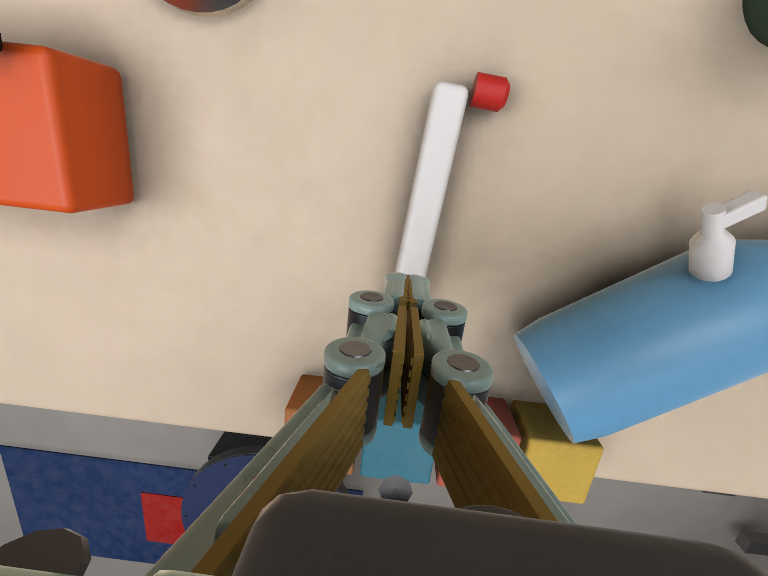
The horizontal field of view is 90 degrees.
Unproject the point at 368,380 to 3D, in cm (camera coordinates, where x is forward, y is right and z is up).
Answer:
(11.9, -0.5, -2.9)

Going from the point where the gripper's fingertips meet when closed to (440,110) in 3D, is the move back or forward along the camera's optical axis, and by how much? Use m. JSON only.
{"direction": "forward", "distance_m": 0.030}

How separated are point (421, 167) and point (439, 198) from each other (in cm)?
2.3

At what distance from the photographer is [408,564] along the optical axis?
0.065 ft

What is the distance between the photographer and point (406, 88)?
251 mm

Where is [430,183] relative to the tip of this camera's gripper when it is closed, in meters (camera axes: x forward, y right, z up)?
(0.044, 0.020, 0.082)

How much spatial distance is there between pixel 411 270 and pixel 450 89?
11.6 cm

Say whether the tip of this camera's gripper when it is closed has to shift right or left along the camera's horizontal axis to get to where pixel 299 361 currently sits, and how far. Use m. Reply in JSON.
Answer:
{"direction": "left", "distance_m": 0.082}

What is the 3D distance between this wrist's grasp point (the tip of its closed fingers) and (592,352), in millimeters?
118

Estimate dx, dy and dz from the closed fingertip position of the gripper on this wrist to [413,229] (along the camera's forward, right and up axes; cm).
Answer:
(5.5, 0.9, 5.4)

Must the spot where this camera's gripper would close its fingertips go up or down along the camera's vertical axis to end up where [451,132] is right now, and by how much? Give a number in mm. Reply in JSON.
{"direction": "up", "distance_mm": 111}

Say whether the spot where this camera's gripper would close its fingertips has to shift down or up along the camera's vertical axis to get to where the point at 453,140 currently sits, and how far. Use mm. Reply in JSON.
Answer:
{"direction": "up", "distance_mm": 107}

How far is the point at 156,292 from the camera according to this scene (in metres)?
0.308

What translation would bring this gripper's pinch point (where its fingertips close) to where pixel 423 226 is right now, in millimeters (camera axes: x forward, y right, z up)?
(54, 16, 56)

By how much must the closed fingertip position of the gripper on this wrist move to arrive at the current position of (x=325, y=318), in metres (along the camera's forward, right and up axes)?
(0.103, -0.058, -0.011)

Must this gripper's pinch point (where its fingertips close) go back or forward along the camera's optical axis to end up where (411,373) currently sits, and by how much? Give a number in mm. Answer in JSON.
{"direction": "back", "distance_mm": 69}

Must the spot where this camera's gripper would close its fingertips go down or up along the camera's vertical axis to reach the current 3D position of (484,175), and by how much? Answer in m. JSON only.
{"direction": "up", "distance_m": 0.093}

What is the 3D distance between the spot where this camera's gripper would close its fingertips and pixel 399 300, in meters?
0.026

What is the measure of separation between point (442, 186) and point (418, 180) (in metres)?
0.016

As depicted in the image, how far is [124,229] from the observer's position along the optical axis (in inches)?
11.52
